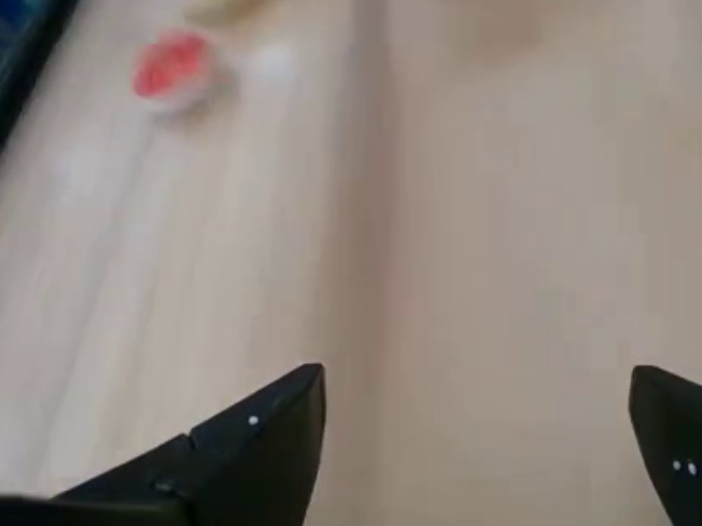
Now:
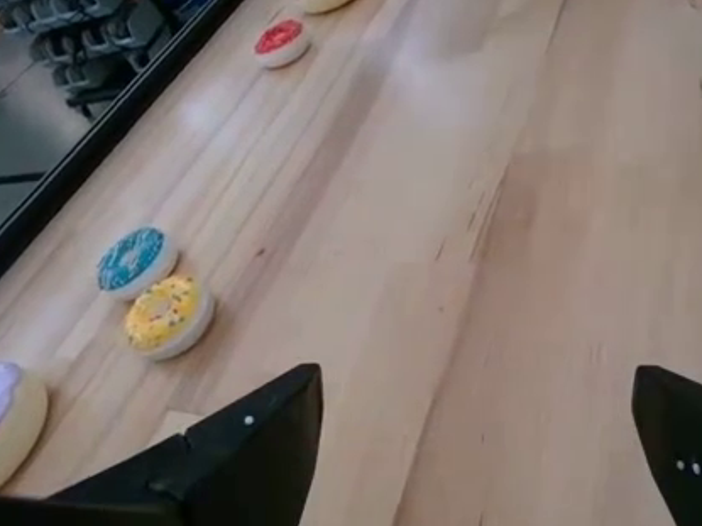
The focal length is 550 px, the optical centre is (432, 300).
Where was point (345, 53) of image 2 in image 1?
[292, 72]
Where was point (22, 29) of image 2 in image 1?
out of view
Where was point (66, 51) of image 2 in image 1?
out of view
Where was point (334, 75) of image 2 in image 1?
[289, 113]
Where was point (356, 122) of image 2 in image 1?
[374, 197]
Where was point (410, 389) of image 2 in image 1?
out of view
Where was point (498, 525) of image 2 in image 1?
out of view
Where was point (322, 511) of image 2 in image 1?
out of view
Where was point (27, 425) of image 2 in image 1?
out of view
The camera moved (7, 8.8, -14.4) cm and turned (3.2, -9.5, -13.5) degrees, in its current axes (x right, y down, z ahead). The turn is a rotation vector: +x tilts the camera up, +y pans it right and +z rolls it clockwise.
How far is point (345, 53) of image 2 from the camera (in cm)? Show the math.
In image 1: (292, 72)
Lens distortion: small
With the camera's turn undone = (292, 72) rotated by (-3.2, 9.5, 13.5) degrees = (438, 96)
Shift in x = 438 - 345 = 93 px
Pixels from centre = 438 - 432 = 6 px
Depth = (focal length * move right - pixels from centre * move ahead) / shift = (550 * 7 - 6 * (-14.4)) / 93 = (3850 - (-86.4)) / 93 = 3936.4 / 93 = 42.3 cm
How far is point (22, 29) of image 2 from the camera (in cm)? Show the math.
In image 1: out of view, so can't triangulate
Depth by eye ~ 289.6 cm
